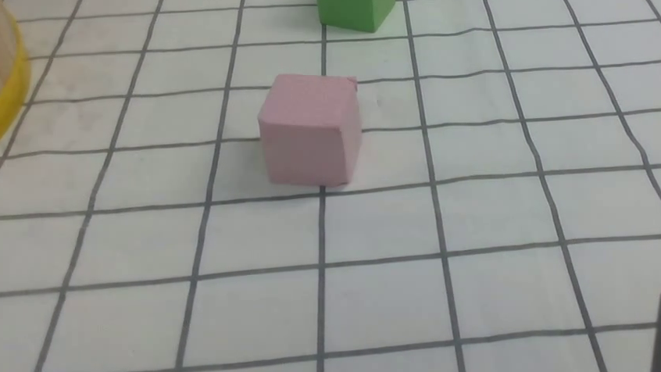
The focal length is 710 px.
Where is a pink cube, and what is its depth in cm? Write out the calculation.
Position in the image: (309, 129)
Edge pixels: (307, 184), (312, 75)
Span in the image = sqrt((312 - 307)**2 + (184 - 75)**2) = 109 px
Physical span ~ 4.7 cm
Distance = focal length * physical span / span in the image = 710 * 4.7 / 109 = 30.6 cm
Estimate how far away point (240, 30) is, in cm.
39.6
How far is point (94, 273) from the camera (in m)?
0.27
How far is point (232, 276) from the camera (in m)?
0.27
